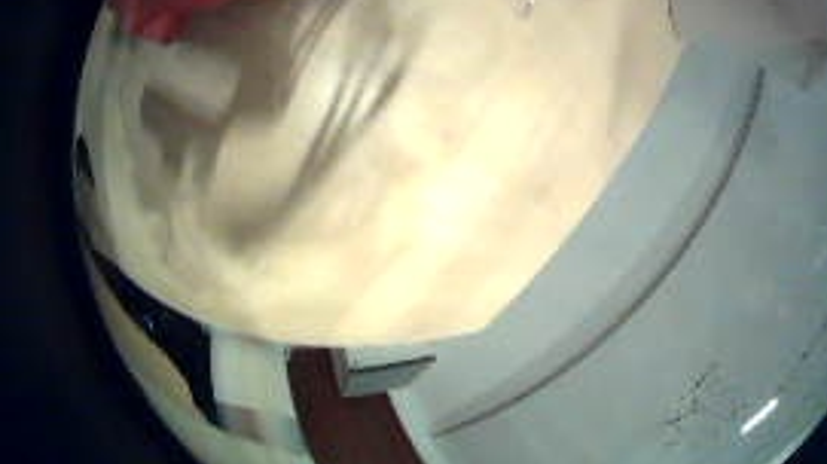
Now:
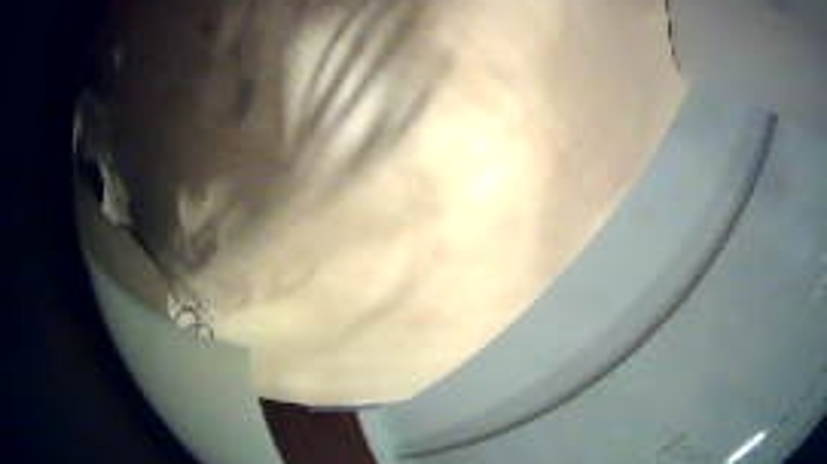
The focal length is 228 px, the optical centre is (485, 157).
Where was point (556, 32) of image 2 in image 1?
[621, 10]
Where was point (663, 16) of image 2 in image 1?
[663, 3]
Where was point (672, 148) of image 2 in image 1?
[670, 111]
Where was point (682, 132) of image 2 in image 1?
[677, 98]
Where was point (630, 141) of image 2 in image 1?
[648, 78]
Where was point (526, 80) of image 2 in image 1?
[610, 30]
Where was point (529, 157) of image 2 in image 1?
[608, 71]
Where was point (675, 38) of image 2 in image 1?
[675, 16]
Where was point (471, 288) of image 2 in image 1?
[569, 164]
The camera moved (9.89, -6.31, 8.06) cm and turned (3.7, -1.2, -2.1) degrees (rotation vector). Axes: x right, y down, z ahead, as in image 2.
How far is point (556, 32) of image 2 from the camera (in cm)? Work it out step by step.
Same point in image 1: (621, 10)
Lens distortion: too large to triangulate
Estimated depth ~ 8.6 cm
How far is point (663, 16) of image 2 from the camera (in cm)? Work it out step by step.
Same point in image 1: (663, 3)
Lens distortion: too large to triangulate
Estimated depth ~ 12.0 cm
